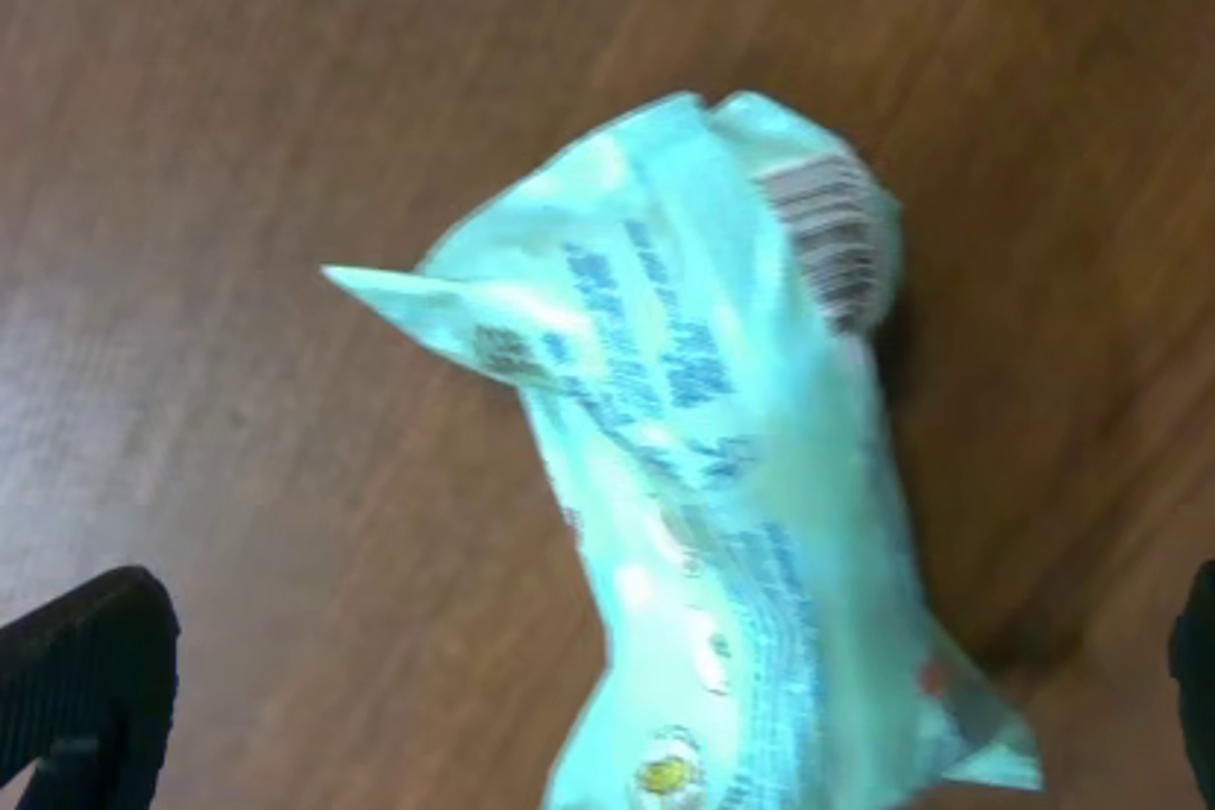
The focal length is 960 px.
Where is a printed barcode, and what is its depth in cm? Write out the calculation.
Location: (820, 189)
Opposite edges: (805, 161), (870, 302)
Apparent size = sqrt((870 - 805)^2 + (302 - 161)^2) = 155 px
Actual size ≈ 2.1 cm
Distance = focal length * actual size / apparent size = 960 * 2.1 / 155 = 13.0 cm
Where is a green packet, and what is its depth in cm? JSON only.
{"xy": [664, 286], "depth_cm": 11.4}
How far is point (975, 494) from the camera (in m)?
0.165
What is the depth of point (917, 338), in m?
0.157
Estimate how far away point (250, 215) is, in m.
0.148
